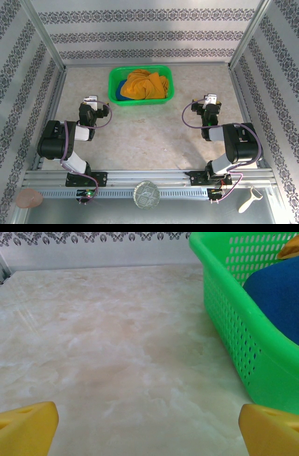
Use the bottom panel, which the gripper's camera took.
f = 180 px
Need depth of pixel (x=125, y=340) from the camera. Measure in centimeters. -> 23.3cm
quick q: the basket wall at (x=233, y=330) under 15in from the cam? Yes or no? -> yes
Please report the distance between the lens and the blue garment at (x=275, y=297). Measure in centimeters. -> 16.7cm
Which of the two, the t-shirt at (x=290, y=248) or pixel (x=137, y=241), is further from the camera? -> pixel (x=137, y=241)
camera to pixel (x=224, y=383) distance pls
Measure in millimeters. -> 187mm
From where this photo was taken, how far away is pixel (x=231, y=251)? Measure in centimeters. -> 25.1cm
